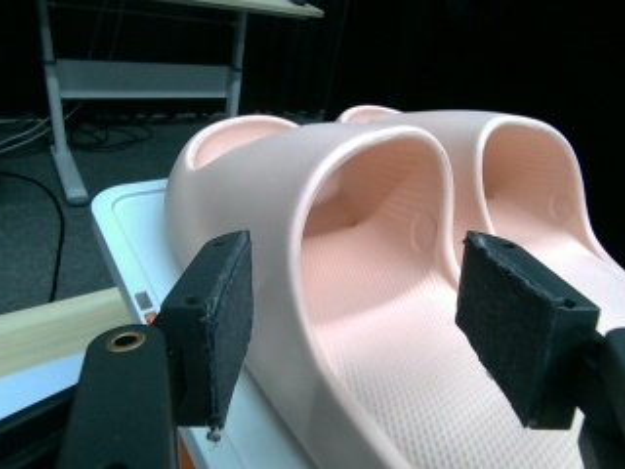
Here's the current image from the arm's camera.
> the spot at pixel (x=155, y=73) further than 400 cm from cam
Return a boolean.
false
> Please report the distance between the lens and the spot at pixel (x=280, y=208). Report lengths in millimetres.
137 mm
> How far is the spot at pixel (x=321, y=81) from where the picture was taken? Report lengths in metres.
2.561 m
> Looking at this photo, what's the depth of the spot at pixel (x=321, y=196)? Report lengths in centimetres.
23.2 cm
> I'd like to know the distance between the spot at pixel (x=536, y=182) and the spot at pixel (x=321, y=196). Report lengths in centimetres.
12.3 cm
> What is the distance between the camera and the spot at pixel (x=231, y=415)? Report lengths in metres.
0.140 m
